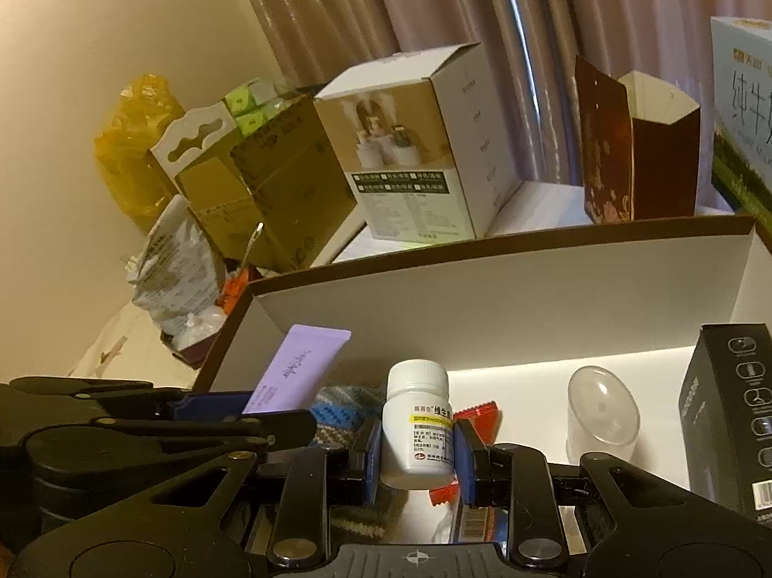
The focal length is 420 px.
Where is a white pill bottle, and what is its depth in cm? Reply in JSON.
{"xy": [416, 444], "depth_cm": 12.6}
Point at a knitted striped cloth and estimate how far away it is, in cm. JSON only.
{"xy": [341, 409], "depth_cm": 29.3}
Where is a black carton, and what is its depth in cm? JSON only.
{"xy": [745, 447], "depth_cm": 13.8}
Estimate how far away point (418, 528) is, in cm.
24.5
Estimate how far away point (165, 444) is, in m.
0.114
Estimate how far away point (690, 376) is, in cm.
20.7
